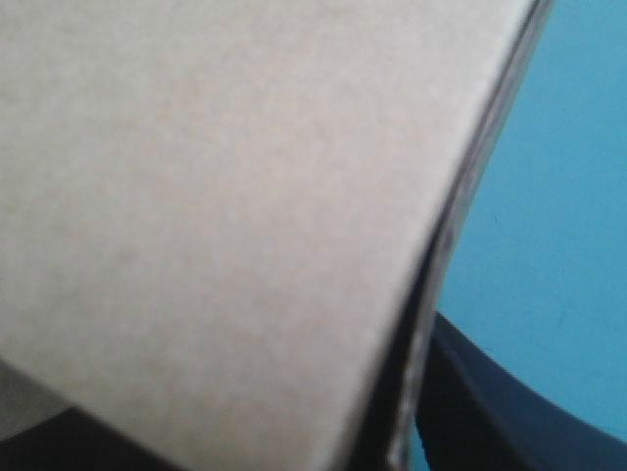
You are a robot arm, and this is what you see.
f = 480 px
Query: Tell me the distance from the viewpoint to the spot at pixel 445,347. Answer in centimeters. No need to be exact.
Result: That's 10cm.
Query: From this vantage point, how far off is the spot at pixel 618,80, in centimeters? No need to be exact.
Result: Roughly 25cm from the viewpoint.
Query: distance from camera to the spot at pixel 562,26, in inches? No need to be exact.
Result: I'd estimate 10in.
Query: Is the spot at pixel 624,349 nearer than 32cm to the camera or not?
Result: yes
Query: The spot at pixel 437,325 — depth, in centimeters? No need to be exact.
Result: Estimated at 11cm.
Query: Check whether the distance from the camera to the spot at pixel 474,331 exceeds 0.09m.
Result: yes
